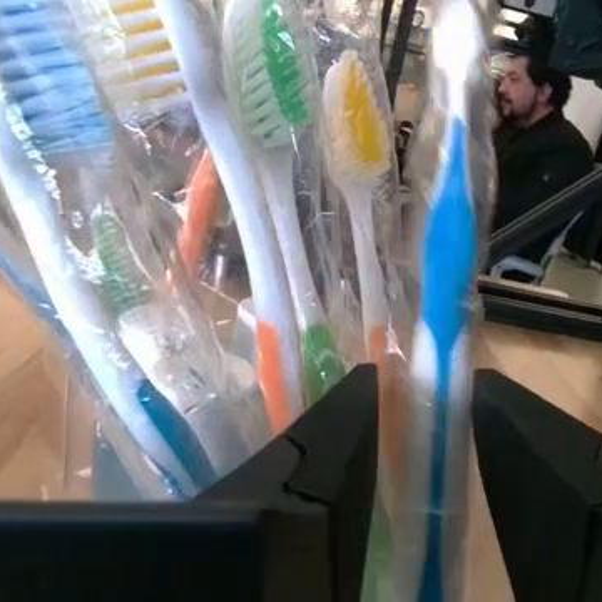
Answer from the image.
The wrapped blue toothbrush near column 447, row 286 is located 0.03 meters from the end effector's fingertips.
